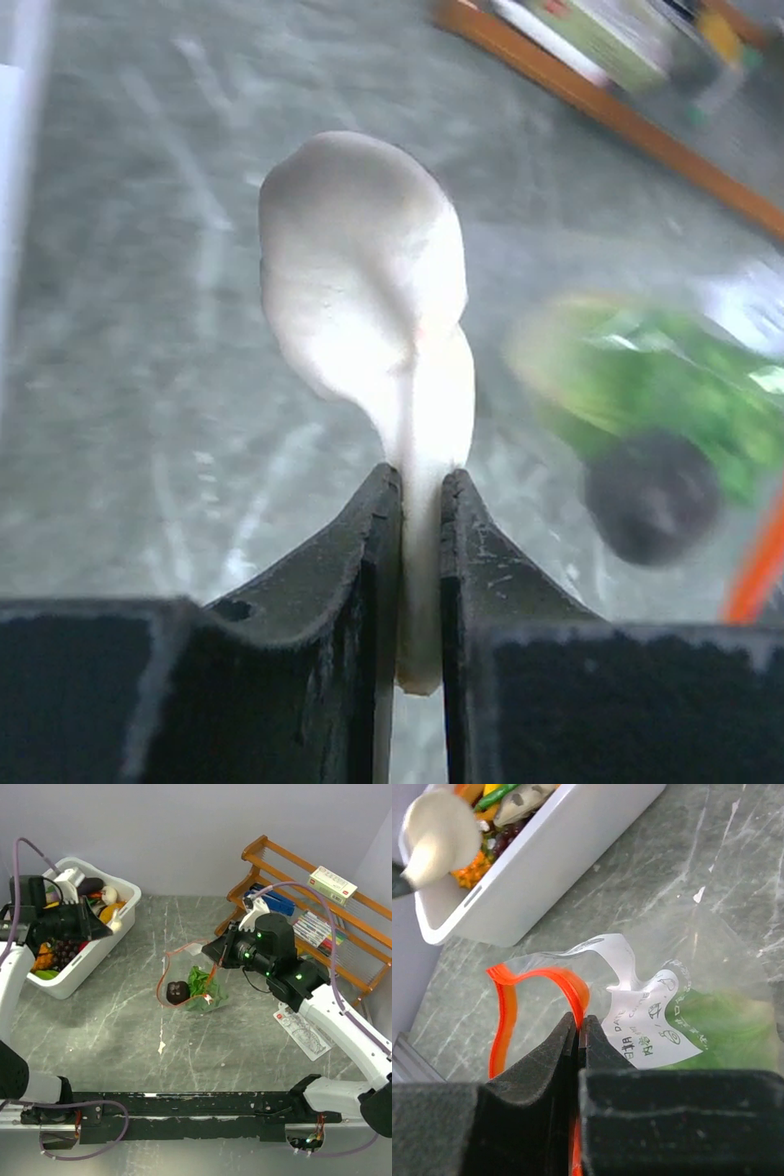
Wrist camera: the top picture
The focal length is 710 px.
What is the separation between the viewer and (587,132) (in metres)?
0.544

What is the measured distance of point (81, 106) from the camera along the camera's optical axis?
387 millimetres

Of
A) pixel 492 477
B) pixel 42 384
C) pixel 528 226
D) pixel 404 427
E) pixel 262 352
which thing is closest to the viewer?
pixel 404 427

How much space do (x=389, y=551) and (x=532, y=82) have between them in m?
0.505

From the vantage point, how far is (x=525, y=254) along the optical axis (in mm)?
503

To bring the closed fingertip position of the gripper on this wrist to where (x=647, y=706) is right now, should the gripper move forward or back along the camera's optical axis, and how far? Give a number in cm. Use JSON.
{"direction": "back", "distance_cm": 11.8}

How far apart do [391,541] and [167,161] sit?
0.355 m

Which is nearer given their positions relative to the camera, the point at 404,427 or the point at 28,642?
the point at 28,642

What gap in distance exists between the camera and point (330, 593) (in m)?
0.083

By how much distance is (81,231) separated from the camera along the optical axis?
0.379m

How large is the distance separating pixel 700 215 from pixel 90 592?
0.538m

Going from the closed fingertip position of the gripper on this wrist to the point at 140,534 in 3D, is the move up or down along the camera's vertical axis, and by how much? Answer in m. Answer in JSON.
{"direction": "down", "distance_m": 0.055}

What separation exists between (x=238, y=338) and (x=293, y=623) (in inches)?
13.74

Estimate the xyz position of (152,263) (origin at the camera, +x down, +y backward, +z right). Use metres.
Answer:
(-0.069, -0.393, -0.128)

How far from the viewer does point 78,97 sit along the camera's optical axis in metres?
0.387

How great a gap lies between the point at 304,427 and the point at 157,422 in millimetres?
81

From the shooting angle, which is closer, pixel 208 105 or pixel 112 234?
pixel 112 234

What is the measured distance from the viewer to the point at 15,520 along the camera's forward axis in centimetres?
35.2

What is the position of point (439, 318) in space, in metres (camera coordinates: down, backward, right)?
(-0.015, -0.145, 0.010)

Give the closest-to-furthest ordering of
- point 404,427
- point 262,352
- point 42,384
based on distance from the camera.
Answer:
1. point 404,427
2. point 42,384
3. point 262,352

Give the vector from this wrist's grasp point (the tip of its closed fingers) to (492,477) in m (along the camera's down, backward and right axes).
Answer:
(0.039, -0.319, 0.061)

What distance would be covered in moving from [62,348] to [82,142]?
0.363 ft

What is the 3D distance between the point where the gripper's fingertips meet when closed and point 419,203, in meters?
0.057

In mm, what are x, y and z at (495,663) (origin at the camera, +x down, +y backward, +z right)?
(13, -33, 5)

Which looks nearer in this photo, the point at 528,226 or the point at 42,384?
the point at 42,384

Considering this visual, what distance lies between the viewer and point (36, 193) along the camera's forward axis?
1.223 ft

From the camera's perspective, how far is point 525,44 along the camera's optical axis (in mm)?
498
